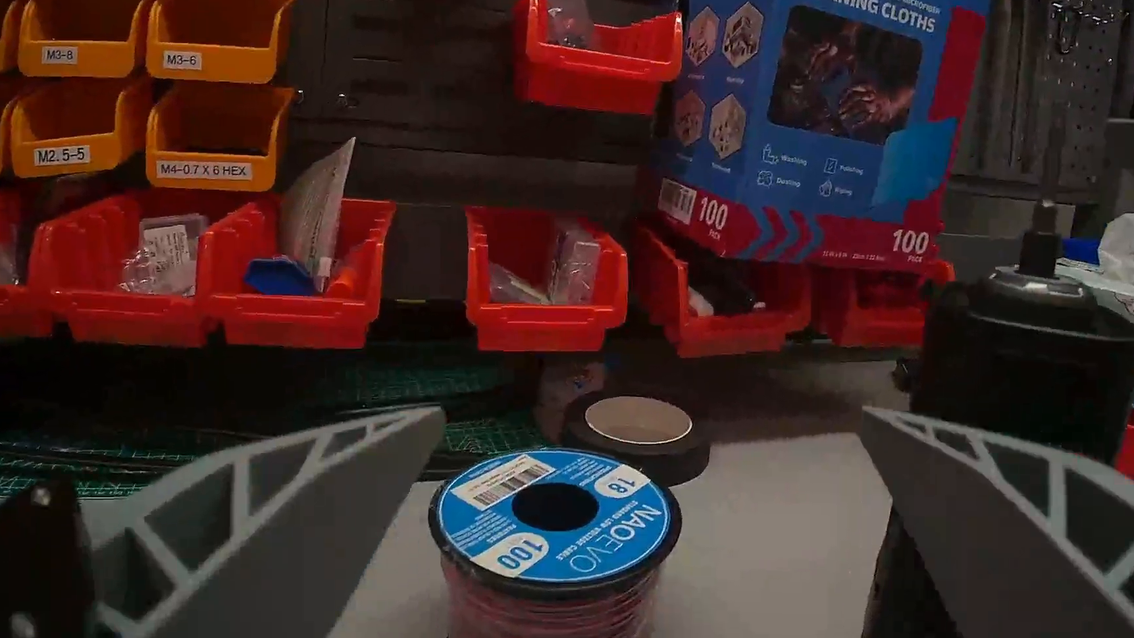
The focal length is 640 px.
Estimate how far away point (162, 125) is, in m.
0.421
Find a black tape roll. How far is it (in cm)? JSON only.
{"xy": [636, 430], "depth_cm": 45.7}
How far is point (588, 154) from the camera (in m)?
0.584
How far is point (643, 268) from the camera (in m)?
0.529
